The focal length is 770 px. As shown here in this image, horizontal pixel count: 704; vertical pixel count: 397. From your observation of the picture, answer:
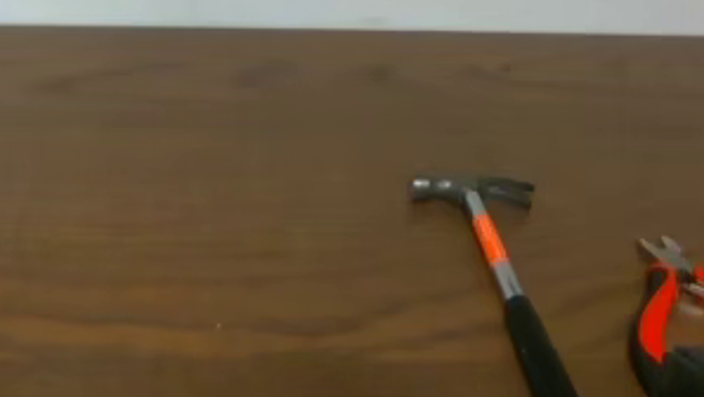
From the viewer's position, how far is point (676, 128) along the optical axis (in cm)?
51.9

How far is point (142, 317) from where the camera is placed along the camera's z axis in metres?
0.338

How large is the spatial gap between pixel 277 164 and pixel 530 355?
18.7cm

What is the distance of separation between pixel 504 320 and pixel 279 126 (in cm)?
19.5

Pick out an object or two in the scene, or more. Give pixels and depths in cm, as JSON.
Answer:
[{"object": "small hammer", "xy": [518, 308], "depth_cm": 35.3}]

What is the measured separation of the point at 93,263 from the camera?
364 mm

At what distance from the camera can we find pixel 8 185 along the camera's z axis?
0.410 m

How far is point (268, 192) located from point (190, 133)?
3.13 inches

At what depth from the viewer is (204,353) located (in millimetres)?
327

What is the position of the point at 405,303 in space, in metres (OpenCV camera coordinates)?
(0.023, 0.048, 0.363)

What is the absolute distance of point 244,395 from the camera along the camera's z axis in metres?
0.311

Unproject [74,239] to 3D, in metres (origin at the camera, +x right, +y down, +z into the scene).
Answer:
(-0.140, 0.021, 0.378)

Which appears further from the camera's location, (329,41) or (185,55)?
(329,41)

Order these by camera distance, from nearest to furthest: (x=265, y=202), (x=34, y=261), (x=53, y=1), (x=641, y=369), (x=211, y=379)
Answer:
(x=211, y=379) → (x=641, y=369) → (x=34, y=261) → (x=265, y=202) → (x=53, y=1)

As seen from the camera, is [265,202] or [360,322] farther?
[265,202]

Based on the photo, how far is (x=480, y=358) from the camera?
340 mm

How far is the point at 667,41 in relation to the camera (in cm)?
63.8

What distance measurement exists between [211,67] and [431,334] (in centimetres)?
28.5
